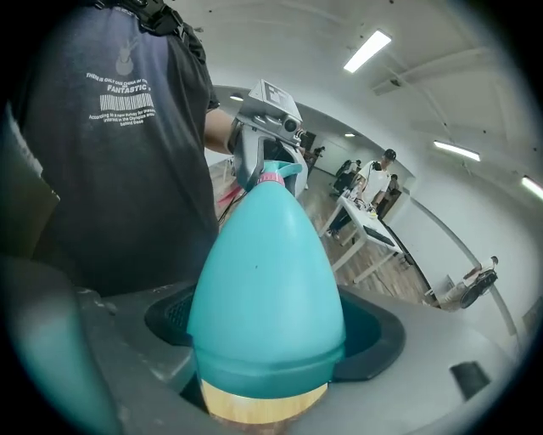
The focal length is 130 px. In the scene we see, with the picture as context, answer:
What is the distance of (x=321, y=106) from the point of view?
9.076 feet

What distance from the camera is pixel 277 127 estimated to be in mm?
179

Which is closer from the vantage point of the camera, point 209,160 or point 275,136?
point 275,136

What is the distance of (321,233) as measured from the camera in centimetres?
236.5

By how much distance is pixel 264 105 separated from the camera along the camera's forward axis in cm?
15.7

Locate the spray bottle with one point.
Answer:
(265, 289)

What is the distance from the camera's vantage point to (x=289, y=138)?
195 millimetres

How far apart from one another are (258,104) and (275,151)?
7.9cm

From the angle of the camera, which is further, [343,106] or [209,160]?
[343,106]

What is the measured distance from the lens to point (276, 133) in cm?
18.5

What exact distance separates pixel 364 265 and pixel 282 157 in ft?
9.034

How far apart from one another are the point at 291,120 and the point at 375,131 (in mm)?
4657

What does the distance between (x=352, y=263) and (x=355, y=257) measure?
22.6 centimetres

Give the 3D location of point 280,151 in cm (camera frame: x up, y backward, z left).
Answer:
(10.7, -19.7, -1.6)

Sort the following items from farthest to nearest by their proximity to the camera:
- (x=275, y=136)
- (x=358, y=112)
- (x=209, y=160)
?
1. (x=358, y=112)
2. (x=209, y=160)
3. (x=275, y=136)

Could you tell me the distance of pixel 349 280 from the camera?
5.495 feet

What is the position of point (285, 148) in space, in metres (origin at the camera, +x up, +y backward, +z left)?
(0.109, -0.190, -0.024)

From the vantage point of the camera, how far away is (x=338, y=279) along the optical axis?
1.647m
